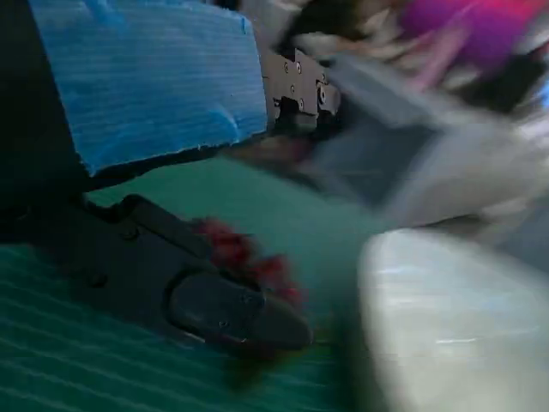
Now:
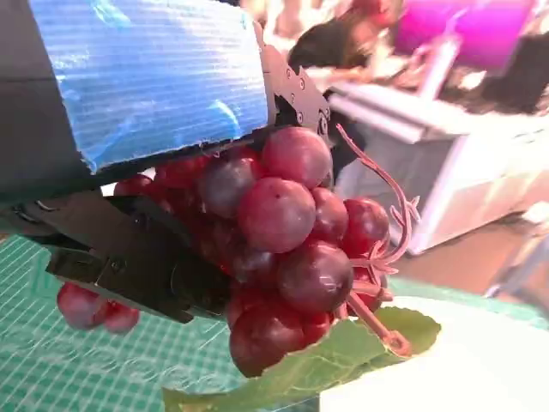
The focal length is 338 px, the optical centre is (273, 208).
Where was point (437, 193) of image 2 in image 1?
[414, 181]
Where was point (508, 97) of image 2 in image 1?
[493, 102]
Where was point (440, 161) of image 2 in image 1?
[422, 151]
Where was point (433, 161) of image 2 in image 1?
[416, 150]
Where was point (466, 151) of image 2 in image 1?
[448, 145]
